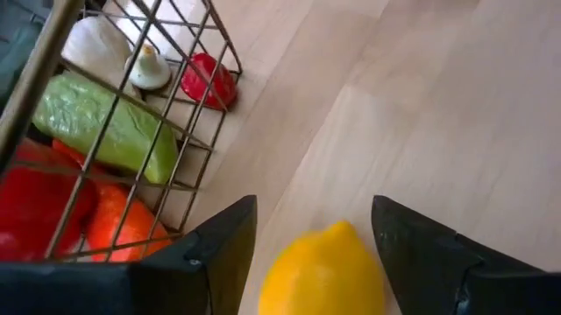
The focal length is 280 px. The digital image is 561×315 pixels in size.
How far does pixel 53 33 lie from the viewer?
0.223 ft

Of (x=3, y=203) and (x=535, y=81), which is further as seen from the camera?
(x=535, y=81)

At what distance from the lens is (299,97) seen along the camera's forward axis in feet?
0.576

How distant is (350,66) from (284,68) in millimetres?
42

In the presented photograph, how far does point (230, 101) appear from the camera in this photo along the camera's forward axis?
18.9cm

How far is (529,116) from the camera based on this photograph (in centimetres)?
13.8

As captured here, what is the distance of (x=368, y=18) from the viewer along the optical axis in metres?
0.175

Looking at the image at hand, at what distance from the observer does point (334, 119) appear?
16.6 centimetres

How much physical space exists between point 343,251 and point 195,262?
78mm

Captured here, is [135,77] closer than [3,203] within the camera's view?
No

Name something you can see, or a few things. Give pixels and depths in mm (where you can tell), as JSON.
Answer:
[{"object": "yellow lemon", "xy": [323, 271]}, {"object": "white garlic", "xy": [96, 43], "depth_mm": 188}]

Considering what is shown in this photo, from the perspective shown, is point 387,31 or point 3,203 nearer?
point 3,203

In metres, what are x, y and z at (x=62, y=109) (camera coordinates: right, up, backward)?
(-0.122, 0.028, -0.156)

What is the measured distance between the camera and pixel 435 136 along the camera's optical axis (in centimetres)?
14.8

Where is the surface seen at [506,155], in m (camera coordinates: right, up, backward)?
(0.109, 0.003, -0.137)

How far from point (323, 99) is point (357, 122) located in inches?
0.98

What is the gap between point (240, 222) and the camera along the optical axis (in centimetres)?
8.4

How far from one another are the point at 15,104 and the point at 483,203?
0.176 meters
